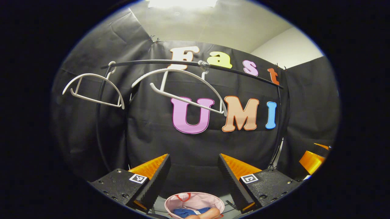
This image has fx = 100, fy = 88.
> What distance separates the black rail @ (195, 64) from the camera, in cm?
30.2
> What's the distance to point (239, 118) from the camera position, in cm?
67.3
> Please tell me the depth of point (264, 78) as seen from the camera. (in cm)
75.6
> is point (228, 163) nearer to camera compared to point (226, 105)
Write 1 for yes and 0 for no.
1
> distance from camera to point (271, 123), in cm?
68.1
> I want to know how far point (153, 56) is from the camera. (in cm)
71.7
